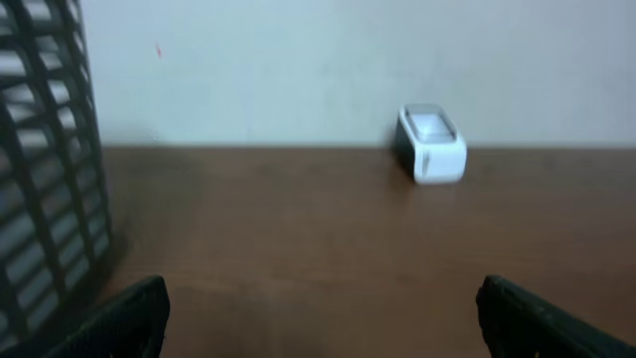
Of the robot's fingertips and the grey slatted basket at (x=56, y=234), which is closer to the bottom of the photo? The robot's fingertips
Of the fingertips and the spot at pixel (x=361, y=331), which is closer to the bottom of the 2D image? The spot at pixel (x=361, y=331)
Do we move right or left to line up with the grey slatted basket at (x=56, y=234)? Left!
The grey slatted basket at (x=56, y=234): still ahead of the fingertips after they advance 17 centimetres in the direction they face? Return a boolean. False
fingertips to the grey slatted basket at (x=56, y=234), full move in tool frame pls 19.0 centimetres left; 6.4 centimetres down; 11.8 centimetres forward
